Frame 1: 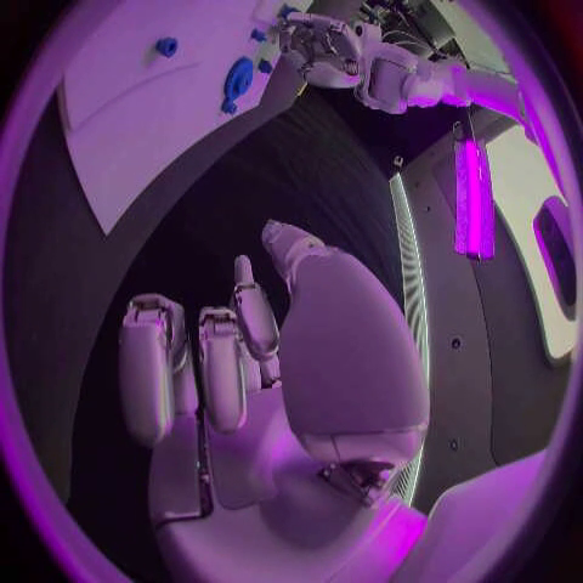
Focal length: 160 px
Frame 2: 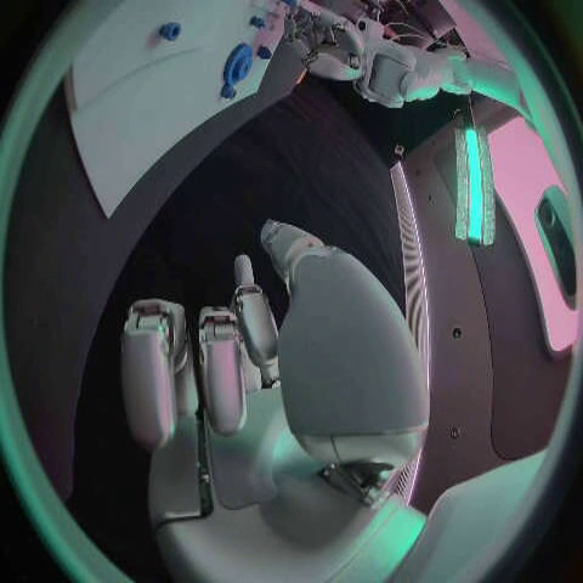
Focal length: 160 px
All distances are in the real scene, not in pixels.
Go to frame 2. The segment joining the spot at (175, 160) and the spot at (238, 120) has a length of 23 cm.
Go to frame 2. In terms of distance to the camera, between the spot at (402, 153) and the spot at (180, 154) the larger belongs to the spot at (402, 153).
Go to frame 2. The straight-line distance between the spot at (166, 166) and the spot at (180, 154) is 3 cm.
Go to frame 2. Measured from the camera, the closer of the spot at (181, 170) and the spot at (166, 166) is the spot at (166, 166).
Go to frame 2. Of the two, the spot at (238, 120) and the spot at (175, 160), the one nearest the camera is the spot at (175, 160).
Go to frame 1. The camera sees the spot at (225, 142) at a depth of 30 cm.
